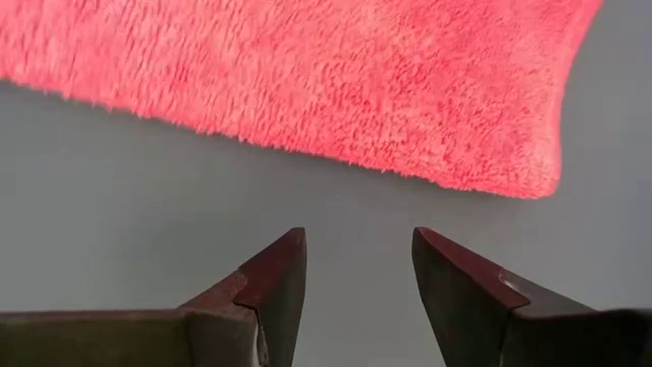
lateral and vertical TCP move to the fleecy pink fabric located at column 409, row 87 (centimetres; positive means left and down): -2.4, -4.8
end effector approach offset of the fleecy pink fabric located at column 409, row 87 (centimetres): 4.9
